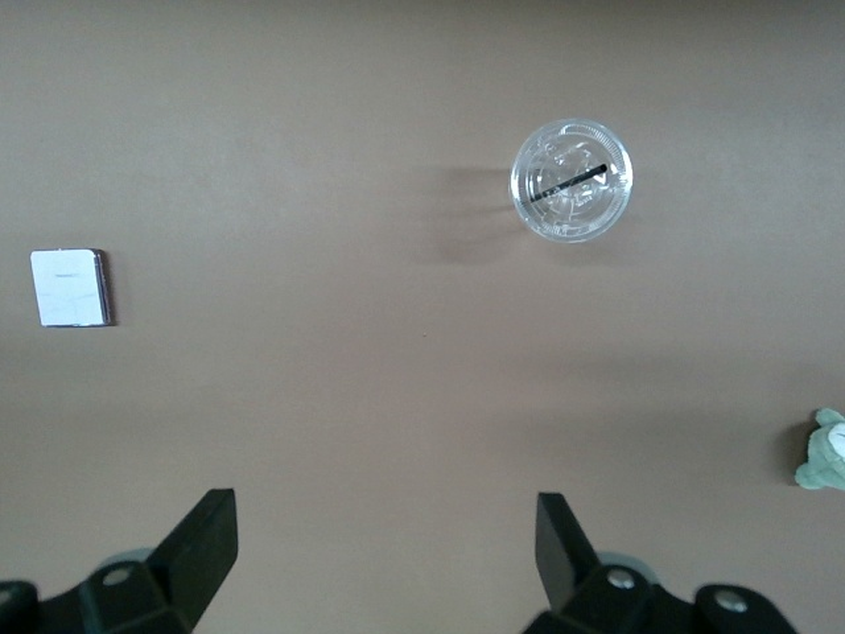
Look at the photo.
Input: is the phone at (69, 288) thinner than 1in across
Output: no
